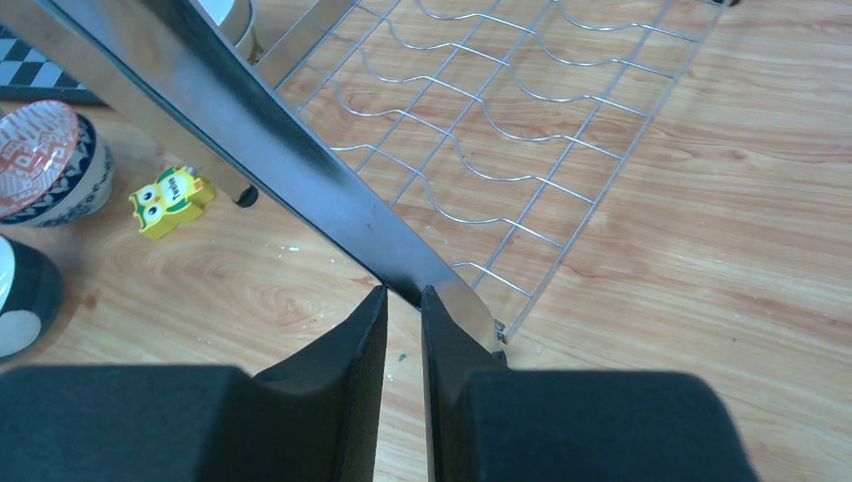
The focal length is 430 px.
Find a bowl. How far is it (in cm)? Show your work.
Position in the image: (54, 155)
Edge pixels: (56, 101), (56, 224)
Size in the image = 224 - 101 = 123 px
Physical size ~ 11.2 cm
Distance from the camera = focal length * physical size / size in the image = 430 * 11.2 / 123 = 39.2 cm
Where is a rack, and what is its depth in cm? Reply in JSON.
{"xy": [483, 102], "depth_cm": 38.3}
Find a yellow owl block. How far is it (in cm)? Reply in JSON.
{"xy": [170, 200], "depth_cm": 38.8}
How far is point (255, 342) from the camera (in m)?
0.338
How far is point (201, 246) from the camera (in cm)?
38.4
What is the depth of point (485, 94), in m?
0.386
